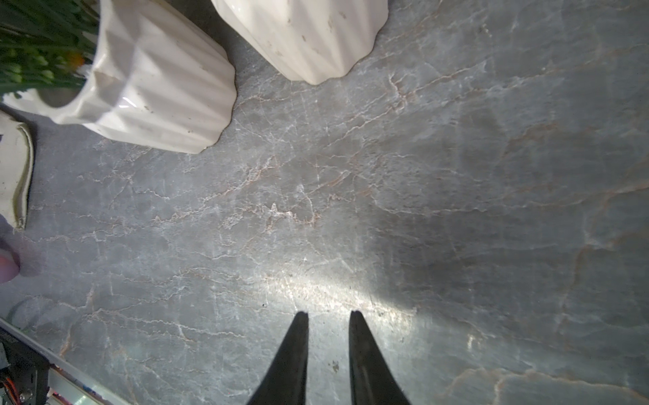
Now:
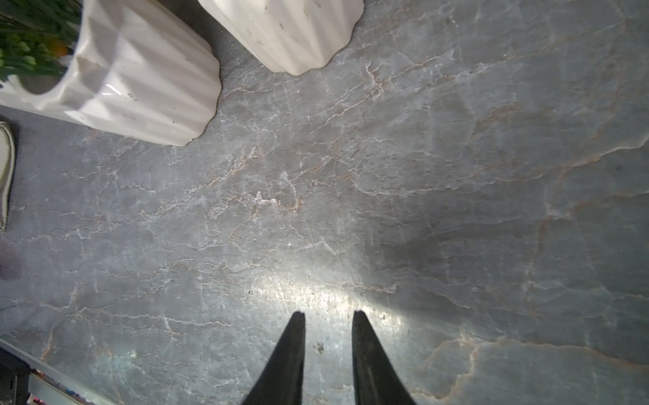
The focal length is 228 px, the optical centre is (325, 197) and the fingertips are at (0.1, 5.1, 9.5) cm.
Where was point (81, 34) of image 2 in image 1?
[99, 48]
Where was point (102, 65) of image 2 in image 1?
[119, 78]
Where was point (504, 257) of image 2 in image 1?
[536, 286]
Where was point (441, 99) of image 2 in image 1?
[470, 114]
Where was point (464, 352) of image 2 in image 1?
[488, 383]
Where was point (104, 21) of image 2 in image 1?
[121, 34]
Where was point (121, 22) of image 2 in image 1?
[138, 33]
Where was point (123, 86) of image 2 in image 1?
[139, 99]
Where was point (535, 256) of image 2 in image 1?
[571, 287]
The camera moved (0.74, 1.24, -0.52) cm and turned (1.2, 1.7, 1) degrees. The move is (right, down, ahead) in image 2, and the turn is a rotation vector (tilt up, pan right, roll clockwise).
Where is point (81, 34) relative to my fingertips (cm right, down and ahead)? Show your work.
In image 1: (99, 48)
Lens distortion: small
With the camera's turn undone = (99, 48) rotated by (-1.2, -1.7, -1) degrees = (86, 54)
Disparity in y = 54 - 34 = 20 px
Pixels from centre = 54 - 197 = -143 px
Depth = (focal length * move down - pixels from centre * move ahead) / disparity = (228 * 1.24 - (-143) * (-0.52)) / 20 = (282.72 - 74.36) / 20 = 208.36 / 20 = 10.4 cm
Right of the camera: about -11.2 cm
Down from the camera: about -6.9 cm
Offset = (right, down, depth) - fingertips = (-11.2, -6.9, 10.4) - (0.1, 5.1, 9.5) = (-11.3, -12.0, 0.9) cm
Would the fingertips close on that exact spot? no
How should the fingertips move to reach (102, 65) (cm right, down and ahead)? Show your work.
In image 1: (119, 78)
Lens distortion: small
With the camera's turn undone = (119, 78) rotated by (-1.2, -1.7, -1) degrees = (107, 85)
Disparity in y = 85 - 65 = 20 px
Pixels from centre = 85 - 197 = -112 px
Depth = (focal length * move down - pixels from centre * move ahead) / disparity = (228 * 1.24 - (-112) * (-0.52)) / 20 = (282.72 - 58.24) / 20 = 224.48 / 20 = 11.2 cm
Right of the camera: about -11.0 cm
Down from the camera: about -6.1 cm
Offset = (right, down, depth) - fingertips = (-11.0, -6.1, 11.2) - (0.1, 5.1, 9.5) = (-11.1, -11.2, 1.7) cm
Would the fingertips close on that exact spot? no
